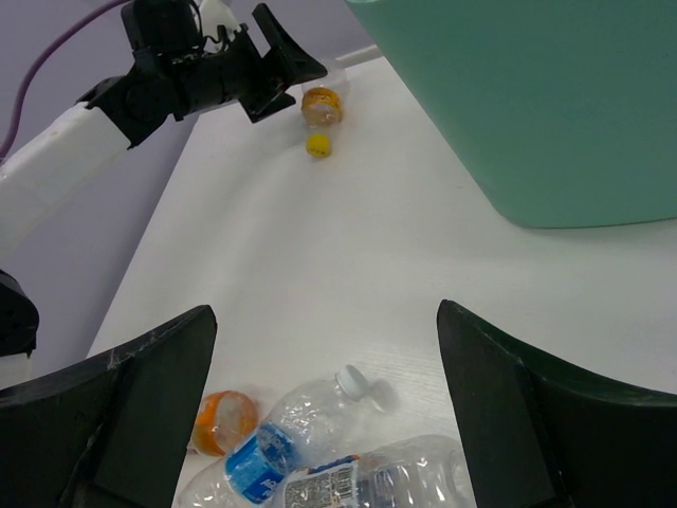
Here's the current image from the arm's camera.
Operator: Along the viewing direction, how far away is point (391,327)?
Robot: Looks like 41.4 centimeters.
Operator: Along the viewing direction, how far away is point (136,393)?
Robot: Looks like 9.3 centimeters.
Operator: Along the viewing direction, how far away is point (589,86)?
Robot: Looks like 19.5 centimeters.
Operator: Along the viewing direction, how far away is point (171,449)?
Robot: Looks like 11.1 centimeters.
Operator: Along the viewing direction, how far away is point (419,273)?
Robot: Looks like 42.4 centimeters.
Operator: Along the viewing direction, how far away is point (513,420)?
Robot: Looks like 8.4 centimeters.
